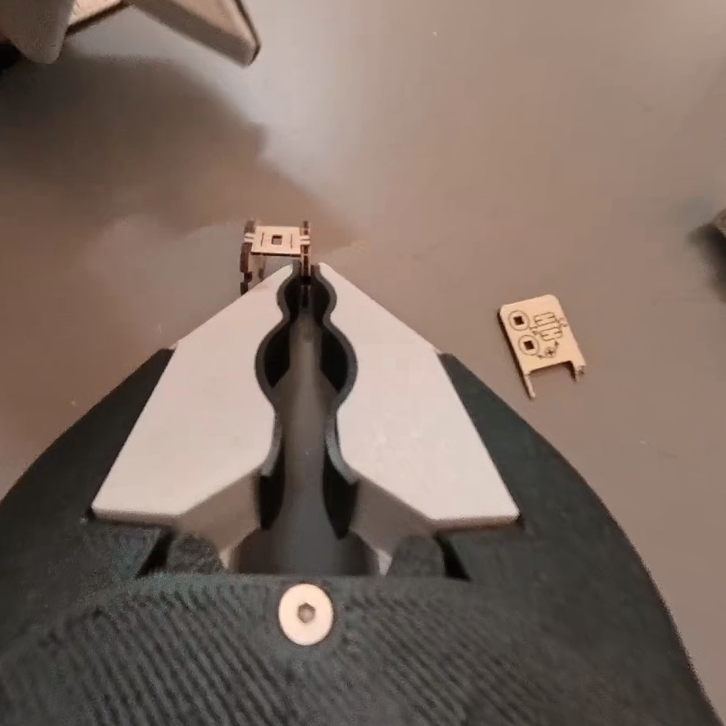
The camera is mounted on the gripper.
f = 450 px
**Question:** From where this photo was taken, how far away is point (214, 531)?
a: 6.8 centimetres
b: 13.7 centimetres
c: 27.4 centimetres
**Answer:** a

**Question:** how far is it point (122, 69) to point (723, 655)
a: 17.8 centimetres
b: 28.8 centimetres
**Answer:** b

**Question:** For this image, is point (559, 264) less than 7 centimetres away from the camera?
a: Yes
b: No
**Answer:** b

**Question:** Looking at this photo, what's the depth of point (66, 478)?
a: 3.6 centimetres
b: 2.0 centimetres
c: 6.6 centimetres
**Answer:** c

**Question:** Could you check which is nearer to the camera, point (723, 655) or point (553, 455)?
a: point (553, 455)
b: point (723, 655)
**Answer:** a

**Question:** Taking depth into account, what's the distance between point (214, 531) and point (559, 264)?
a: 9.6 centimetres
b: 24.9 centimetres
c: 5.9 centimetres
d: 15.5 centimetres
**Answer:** d

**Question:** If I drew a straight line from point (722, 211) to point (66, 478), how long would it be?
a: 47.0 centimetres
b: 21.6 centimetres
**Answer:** b

